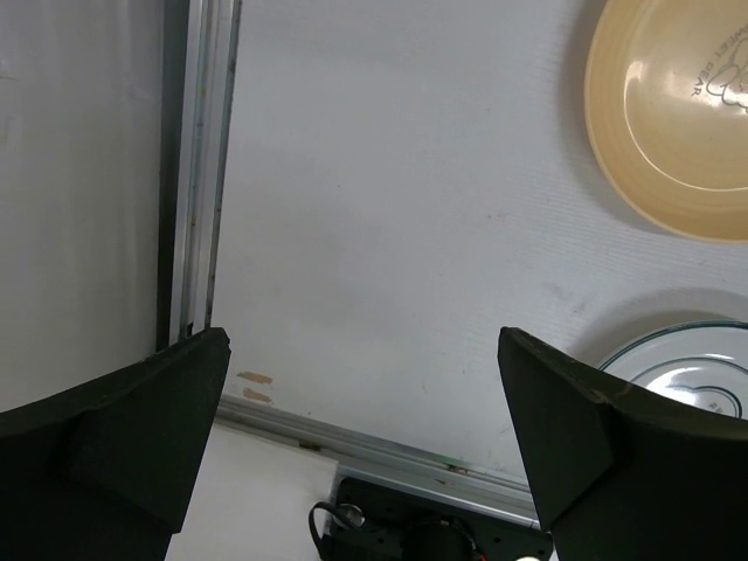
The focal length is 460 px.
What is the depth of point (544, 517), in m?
0.112
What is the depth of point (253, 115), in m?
0.329
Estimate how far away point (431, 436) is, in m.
0.391
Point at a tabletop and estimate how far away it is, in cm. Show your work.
Position in the image: (386, 175)
Endpoints: (220, 241), (698, 241)
Span in pixels = 698 - 220 = 478 px
Actual span ≈ 34.9 cm
Distance = focal length * actual span / span in pixels = 460 * 34.9 / 478 = 33.6 cm
